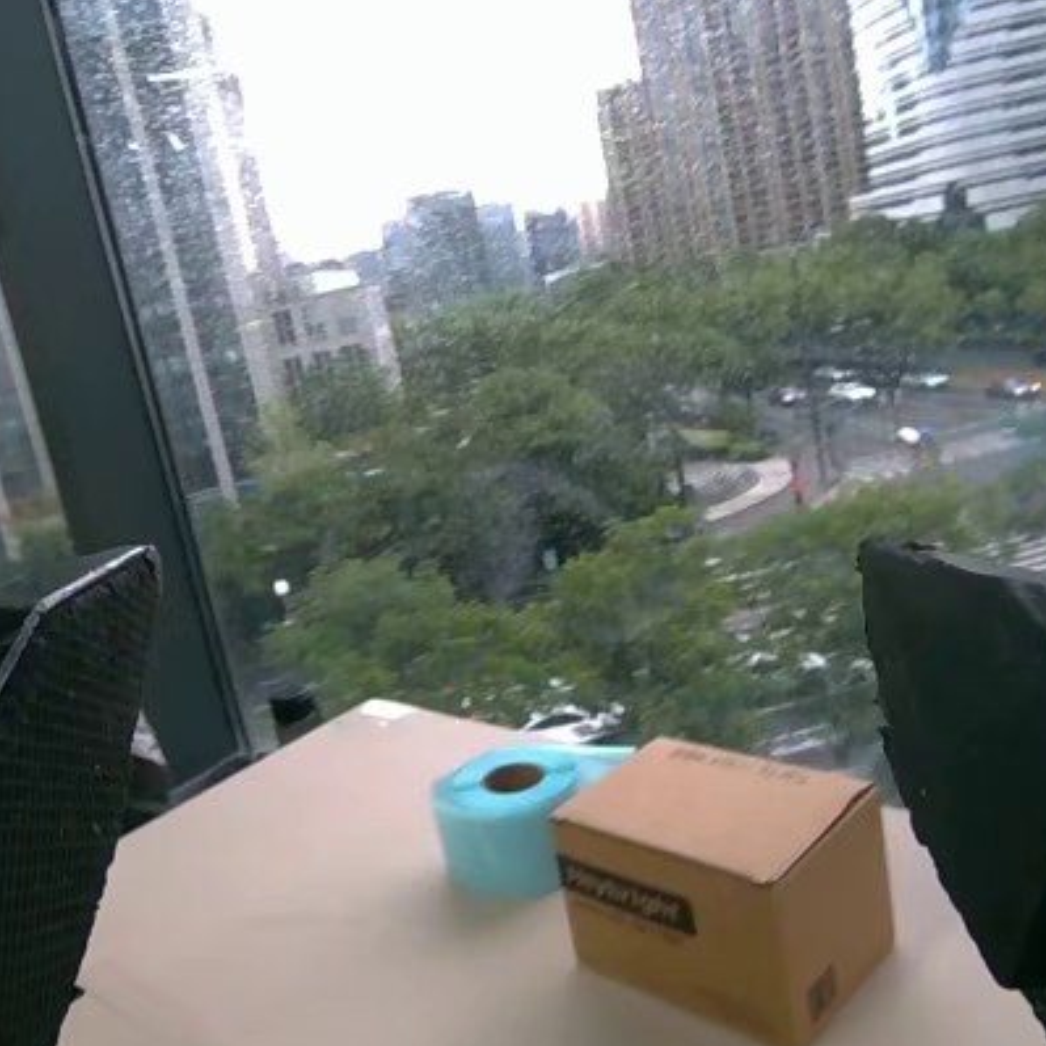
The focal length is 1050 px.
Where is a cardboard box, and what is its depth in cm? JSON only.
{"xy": [727, 882], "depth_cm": 42.3}
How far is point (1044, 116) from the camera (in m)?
0.731
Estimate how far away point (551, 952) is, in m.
0.506
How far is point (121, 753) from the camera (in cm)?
8.8
